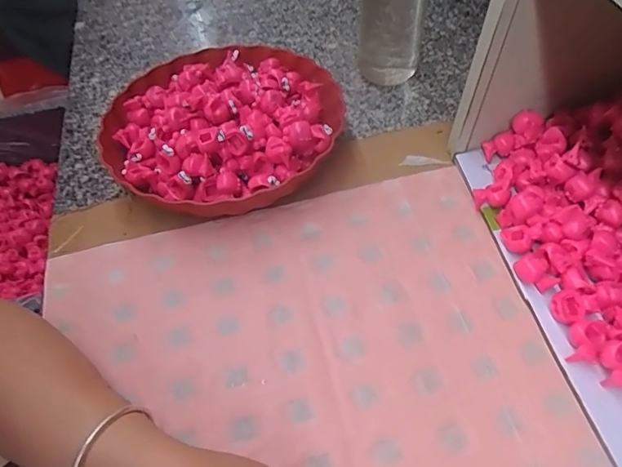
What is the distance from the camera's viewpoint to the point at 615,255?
0.36 meters

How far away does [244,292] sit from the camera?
39.3 centimetres

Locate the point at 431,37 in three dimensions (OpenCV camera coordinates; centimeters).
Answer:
(15.5, -25.1, 59.4)

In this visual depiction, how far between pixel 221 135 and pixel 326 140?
96 mm

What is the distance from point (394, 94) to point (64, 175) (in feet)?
1.21

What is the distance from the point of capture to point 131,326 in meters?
0.38

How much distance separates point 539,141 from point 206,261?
0.32 meters

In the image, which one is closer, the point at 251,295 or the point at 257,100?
the point at 251,295

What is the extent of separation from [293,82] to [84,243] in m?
0.27

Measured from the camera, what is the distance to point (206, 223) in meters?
0.43

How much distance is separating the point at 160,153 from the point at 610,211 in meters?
0.38

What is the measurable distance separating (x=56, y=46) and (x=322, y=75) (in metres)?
0.62

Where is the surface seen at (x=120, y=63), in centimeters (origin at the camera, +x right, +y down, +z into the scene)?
(-22.6, -20.2, 54.9)

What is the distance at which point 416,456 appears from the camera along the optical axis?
0.32 m

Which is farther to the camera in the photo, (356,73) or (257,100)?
(356,73)

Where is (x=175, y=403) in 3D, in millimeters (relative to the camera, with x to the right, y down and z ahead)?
(-100, 126, 343)

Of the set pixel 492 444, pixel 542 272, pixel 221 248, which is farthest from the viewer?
pixel 221 248

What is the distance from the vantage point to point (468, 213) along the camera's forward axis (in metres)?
0.43

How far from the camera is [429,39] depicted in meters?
0.59

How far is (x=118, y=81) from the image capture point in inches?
20.75

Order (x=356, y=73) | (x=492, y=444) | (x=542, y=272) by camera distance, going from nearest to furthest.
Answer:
1. (x=492, y=444)
2. (x=542, y=272)
3. (x=356, y=73)

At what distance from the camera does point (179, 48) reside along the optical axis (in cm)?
56.5
